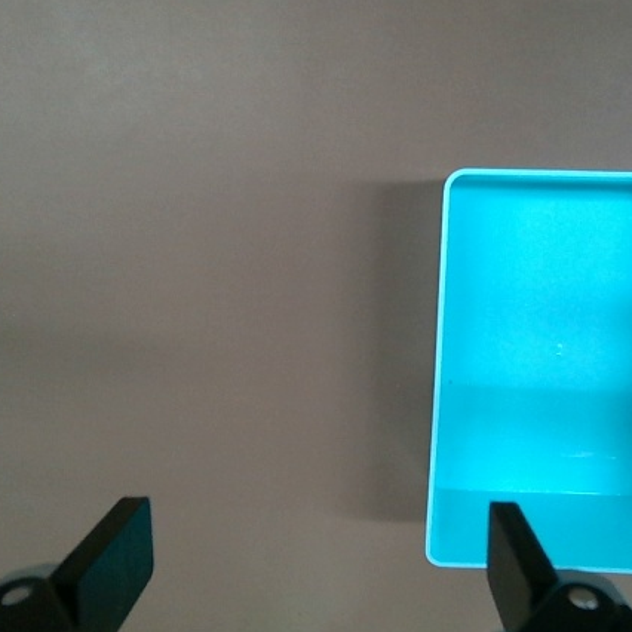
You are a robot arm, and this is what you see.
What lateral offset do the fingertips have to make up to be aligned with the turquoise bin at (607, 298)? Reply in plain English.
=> Roughly 231 millimeters right.
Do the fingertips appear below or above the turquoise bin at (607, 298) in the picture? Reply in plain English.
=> The fingertips appear below the turquoise bin at (607, 298) in the picture.
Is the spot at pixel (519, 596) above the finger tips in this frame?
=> No.
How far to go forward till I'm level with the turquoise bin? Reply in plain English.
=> Roughly 346 millimeters.
